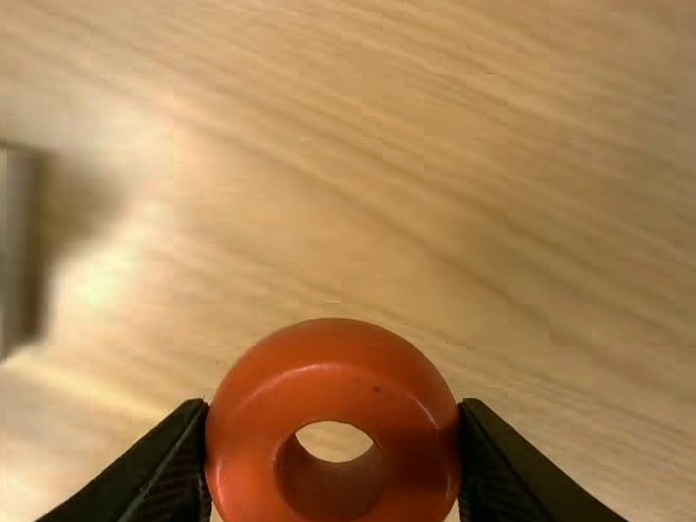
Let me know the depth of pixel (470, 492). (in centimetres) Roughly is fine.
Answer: 9 cm
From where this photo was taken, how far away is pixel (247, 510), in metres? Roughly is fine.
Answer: 0.08 m
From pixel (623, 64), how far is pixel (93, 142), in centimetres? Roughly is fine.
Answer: 20 cm
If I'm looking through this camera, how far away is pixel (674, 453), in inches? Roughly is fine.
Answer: 9 in
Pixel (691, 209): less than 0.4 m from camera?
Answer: Yes
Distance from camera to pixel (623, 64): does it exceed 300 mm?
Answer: No
